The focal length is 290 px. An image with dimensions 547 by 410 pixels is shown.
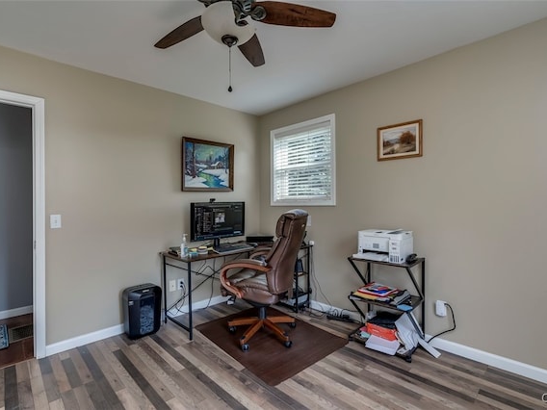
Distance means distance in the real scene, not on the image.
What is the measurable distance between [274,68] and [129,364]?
108 inches

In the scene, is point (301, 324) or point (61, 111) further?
point (301, 324)

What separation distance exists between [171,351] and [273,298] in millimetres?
958

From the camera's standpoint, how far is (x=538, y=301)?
1.99 metres

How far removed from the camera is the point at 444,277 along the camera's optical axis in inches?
94.7

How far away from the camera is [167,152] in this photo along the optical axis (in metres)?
3.13

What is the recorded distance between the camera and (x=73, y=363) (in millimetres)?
2261

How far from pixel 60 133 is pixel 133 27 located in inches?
45.7

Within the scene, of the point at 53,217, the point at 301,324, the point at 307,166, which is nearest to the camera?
the point at 53,217

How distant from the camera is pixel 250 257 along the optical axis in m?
3.19

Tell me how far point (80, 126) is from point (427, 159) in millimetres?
3069

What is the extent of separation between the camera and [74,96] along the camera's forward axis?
254 cm

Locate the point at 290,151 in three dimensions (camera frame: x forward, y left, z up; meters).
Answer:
(3.69, -0.21, 0.68)

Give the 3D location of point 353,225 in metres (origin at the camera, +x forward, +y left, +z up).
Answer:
(3.01, -0.84, -0.22)

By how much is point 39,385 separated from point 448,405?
8.84 feet

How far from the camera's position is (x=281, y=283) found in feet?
8.16

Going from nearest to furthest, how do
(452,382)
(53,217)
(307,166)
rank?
(452,382) < (53,217) < (307,166)

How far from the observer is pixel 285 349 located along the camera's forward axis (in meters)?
2.45

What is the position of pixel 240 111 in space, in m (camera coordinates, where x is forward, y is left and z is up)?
(3.83, 0.44, 1.25)

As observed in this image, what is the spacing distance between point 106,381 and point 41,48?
8.39ft

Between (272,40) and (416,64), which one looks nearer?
(272,40)

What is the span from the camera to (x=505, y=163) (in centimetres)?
212

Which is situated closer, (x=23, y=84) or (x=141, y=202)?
(x=23, y=84)
